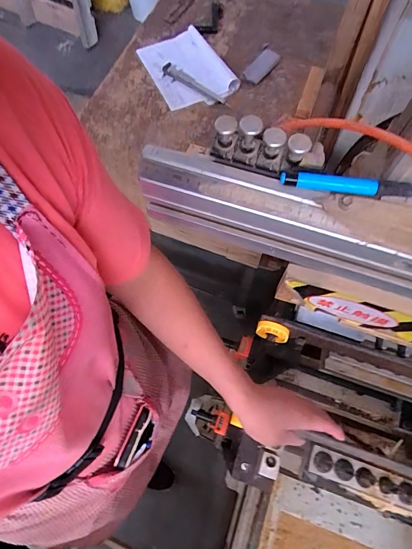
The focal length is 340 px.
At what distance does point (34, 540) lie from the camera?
1.592 ft

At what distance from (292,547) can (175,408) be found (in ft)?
2.603

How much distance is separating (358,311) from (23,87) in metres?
0.388

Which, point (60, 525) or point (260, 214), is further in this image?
point (60, 525)

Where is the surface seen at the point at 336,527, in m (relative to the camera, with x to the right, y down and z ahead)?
(0.431, 0.831, 1.127)

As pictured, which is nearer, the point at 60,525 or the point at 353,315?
the point at 353,315

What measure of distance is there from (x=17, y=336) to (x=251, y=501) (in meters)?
1.015

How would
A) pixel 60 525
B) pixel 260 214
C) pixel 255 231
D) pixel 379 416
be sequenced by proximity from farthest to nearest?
1. pixel 379 416
2. pixel 60 525
3. pixel 255 231
4. pixel 260 214

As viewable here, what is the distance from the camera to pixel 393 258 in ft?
0.958

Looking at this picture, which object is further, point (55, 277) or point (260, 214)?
point (260, 214)

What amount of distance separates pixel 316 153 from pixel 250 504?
101.4 centimetres

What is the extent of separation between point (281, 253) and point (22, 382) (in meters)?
0.249

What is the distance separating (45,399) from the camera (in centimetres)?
23.8

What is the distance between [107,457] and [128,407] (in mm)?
66

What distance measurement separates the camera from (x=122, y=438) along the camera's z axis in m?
0.458

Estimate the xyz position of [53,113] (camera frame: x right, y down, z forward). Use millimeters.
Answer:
(-101, -107, 227)

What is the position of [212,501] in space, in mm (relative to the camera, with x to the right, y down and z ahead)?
(23, 788, 1187)

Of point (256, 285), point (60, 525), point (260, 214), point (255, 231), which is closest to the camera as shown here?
point (260, 214)

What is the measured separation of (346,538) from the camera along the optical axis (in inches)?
44.94

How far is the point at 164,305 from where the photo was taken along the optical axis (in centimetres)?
42.1

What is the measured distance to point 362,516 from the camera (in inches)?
44.21

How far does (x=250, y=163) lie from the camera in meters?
0.298

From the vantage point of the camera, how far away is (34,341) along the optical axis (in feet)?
0.689
